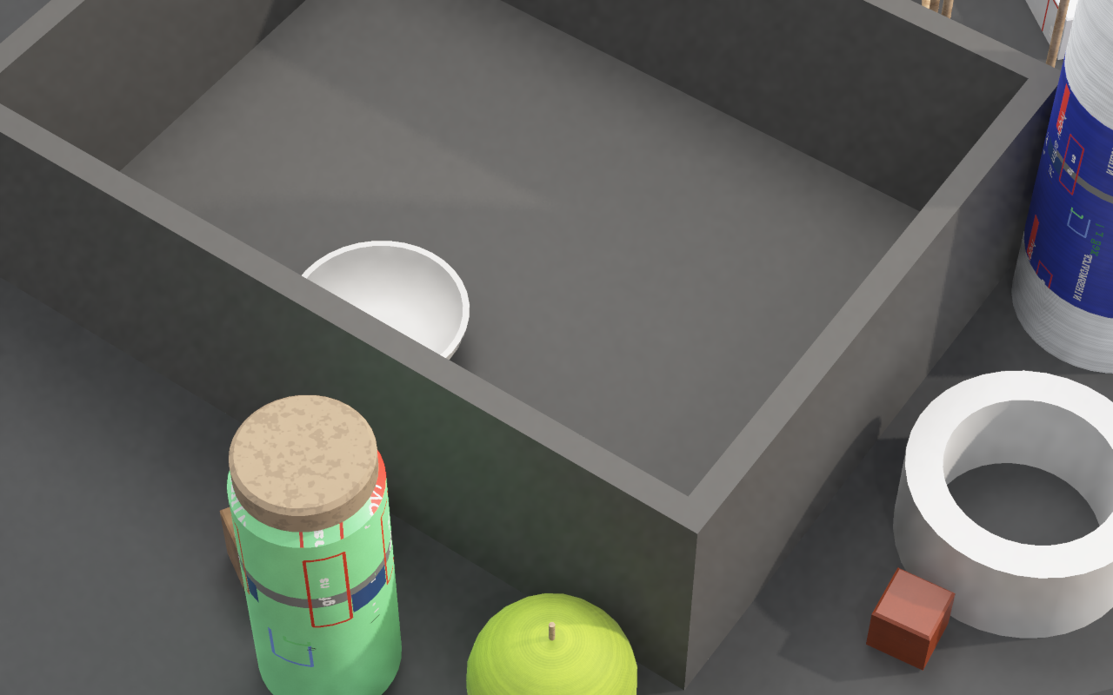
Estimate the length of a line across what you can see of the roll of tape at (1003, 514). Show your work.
Actual span ≈ 11.7 cm
Edges: (1003, 371), (1003, 635)
Span in pixels = 635 - 371 = 264 px
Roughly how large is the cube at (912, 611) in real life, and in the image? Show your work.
Actual span ≈ 3.5 cm
Edges: (892, 656), (927, 581)
Span in pixels = sqrt((927 - 892)^2 + (656 - 581)^2) = 83 px
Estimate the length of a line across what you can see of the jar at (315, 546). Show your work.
Actual span ≈ 6.0 cm
Edges: (238, 554), (391, 540)
Span in pixels = sqrt((391 - 238)^2 + (554 - 540)^2) = 154 px
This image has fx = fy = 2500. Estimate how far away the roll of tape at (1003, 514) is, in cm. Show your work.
Distance from the camera = focal length * actual span / span in pixels = 2500 * 11.7 / 264 = 110.8 cm
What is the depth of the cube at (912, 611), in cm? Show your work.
Distance from the camera = focal length * actual span / span in pixels = 2500 * 3.5 / 83 = 105.4 cm
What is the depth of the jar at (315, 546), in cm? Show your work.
Distance from the camera = focal length * actual span / span in pixels = 2500 * 6.0 / 154 = 97.4 cm
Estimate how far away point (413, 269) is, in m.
1.170
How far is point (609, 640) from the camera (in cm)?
100.5
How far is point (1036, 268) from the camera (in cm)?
114.3
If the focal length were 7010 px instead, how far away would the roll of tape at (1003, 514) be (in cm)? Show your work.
Distance from the camera = focal length * actual span / span in pixels = 7010 * 11.7 / 264 = 310.7 cm
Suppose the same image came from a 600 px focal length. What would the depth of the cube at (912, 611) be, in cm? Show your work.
Distance from the camera = focal length * actual span / span in pixels = 600 * 3.5 / 83 = 25.3 cm
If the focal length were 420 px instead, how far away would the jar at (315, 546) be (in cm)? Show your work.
Distance from the camera = focal length * actual span / span in pixels = 420 * 6.0 / 154 = 16.4 cm
